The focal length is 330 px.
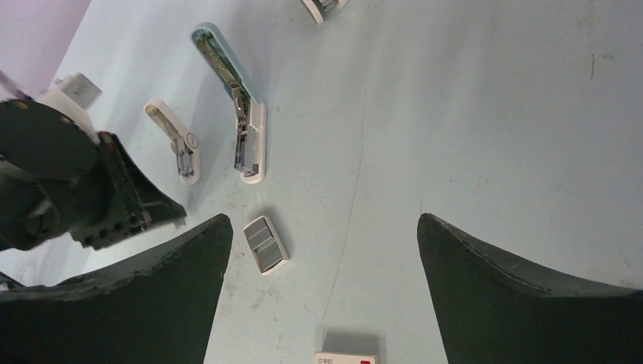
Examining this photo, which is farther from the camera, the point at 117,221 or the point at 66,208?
the point at 117,221

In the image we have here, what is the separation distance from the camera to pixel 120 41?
58.6cm

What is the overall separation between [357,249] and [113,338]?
26.1 centimetres

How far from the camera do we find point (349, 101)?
36.6 centimetres

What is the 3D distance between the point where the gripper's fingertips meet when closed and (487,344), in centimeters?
8.2

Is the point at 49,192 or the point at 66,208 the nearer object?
the point at 49,192

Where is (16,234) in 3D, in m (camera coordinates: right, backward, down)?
(-0.205, -0.215, 0.035)

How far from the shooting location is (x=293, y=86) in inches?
15.88

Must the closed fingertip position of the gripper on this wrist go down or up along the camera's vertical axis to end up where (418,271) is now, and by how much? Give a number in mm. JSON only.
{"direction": "down", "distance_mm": 61}

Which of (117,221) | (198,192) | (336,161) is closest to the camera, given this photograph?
(117,221)

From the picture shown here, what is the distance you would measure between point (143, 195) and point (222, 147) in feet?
0.392

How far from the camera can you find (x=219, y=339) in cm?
34.2

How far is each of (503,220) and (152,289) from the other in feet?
0.902

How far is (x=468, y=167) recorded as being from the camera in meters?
0.299

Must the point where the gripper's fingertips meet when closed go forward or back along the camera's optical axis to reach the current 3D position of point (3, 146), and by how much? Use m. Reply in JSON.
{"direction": "forward", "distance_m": 0.022}

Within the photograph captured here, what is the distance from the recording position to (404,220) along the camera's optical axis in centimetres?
30.6

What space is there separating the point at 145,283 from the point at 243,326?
0.943 feet

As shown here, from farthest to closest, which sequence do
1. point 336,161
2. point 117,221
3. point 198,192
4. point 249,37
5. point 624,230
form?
point 249,37 → point 198,192 → point 336,161 → point 117,221 → point 624,230

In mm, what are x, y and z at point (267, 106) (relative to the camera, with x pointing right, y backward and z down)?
(-72, -409, -95)

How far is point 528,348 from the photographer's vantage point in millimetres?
68

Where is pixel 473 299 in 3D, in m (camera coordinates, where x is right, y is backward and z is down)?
(0.042, -0.092, 0.033)

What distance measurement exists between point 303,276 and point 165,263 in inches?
9.80

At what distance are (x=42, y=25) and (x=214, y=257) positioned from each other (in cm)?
80.3

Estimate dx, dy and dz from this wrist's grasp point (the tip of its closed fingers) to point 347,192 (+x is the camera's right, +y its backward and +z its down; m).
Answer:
(0.025, -0.187, -0.008)

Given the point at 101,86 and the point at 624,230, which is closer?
the point at 624,230

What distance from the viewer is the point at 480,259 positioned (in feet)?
0.295

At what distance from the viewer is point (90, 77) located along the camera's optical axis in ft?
1.924
